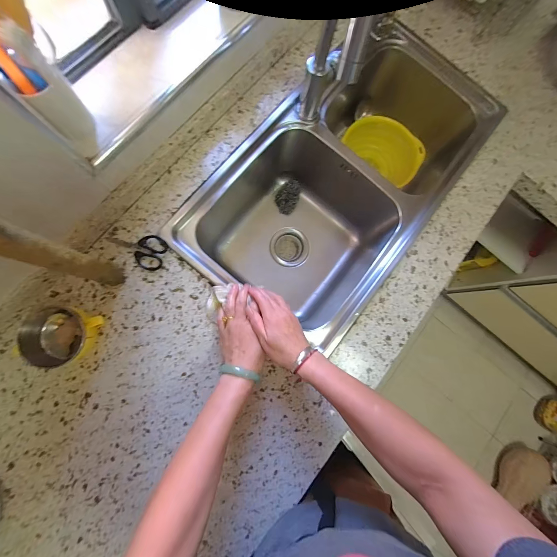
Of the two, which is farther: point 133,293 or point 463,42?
point 463,42

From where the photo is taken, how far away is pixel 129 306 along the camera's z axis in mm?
469

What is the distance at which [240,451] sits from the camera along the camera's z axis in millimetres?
455

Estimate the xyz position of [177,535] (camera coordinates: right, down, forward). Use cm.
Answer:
(-10.5, 26.8, 26.9)

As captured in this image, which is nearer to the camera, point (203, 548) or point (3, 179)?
point (3, 179)

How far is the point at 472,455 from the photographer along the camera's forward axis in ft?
4.166

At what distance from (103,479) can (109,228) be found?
16.93 inches

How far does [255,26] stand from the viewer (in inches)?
18.56

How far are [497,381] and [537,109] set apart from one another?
4.130ft

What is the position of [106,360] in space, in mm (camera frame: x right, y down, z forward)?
(-302, 144, 452)

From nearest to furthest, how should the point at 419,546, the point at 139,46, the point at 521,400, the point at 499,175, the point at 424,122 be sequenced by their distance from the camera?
the point at 419,546, the point at 139,46, the point at 499,175, the point at 424,122, the point at 521,400

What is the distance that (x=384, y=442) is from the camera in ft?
1.048

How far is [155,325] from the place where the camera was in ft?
1.537

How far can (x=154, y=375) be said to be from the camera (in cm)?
45.8

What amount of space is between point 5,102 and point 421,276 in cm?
66.3

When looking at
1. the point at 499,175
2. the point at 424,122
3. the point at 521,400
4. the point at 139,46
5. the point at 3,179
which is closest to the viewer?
the point at 3,179

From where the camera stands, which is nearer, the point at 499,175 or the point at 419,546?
the point at 419,546

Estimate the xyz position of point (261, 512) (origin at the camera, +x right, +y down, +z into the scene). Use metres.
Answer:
(-0.029, 0.405, 0.446)

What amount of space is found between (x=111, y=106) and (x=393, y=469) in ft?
2.148

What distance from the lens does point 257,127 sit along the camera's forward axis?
1.761 feet

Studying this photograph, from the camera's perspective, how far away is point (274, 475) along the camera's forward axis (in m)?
0.456

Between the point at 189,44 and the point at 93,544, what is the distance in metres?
0.843

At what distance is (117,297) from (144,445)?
0.261m
